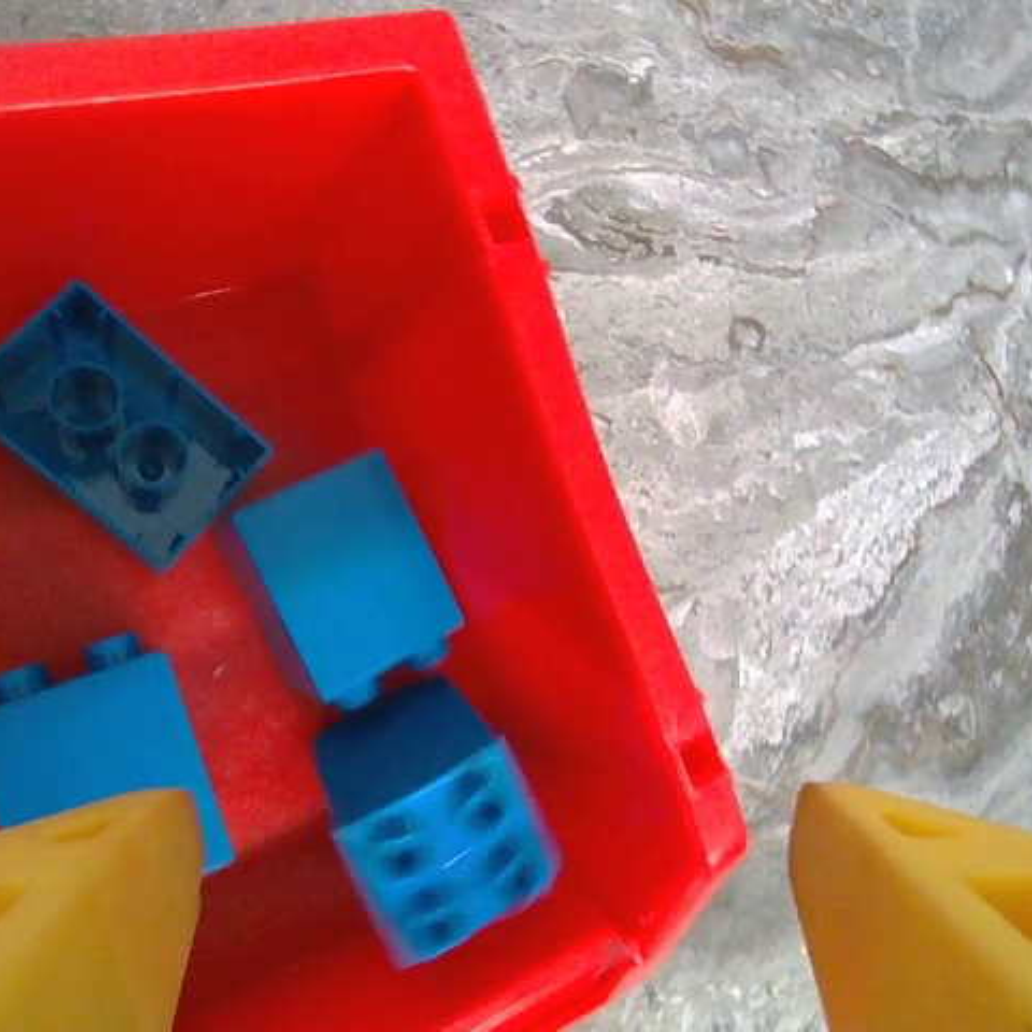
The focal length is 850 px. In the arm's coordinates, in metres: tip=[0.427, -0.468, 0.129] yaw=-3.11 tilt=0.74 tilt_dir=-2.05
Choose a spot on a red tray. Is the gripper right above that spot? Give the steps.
Red tray: at (611, 538)
Going straight down, the gripper lands at: (344, 771)
Gap right in the picture ≈ 0.029 m
Gap up in the picture ≈ 0.037 m
Picture right, in the arm's axes = (cos(yaw), sin(yaw)) = (cos(-3.11), sin(-3.11)) = (-1.000, -0.032)
Picture up, in the arm's axes = (-sin(yaw), cos(yaw)) = (0.032, -1.000)
Move = gap right × picture right + gap up × picture up = 0.029 × (-1.000, -0.032) + 0.037 × (0.032, -1.000) = (-0.028, -0.038) m
New position = tip + move = (0.427, -0.468) + (-0.028, -0.038) = (0.399, -0.506) m
Distance to move = √((-0.028)² + (-0.038)²) = 0.047 m
Lined up (within 0.02 m)? 0.047 ≥ 0.02, so no
